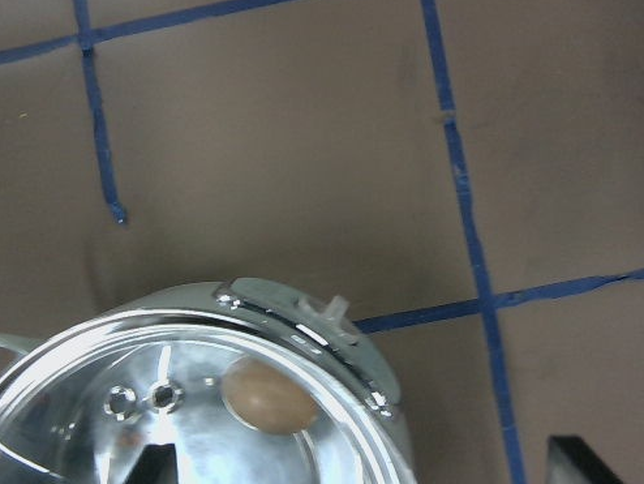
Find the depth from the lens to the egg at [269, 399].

13.4 inches

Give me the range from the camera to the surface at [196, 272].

16.5 inches

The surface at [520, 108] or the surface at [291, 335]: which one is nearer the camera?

The surface at [291, 335]

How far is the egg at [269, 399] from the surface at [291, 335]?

2.5 inches

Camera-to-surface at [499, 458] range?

16.0 inches

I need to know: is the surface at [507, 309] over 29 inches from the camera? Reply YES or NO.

NO

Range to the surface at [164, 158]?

16.5 inches

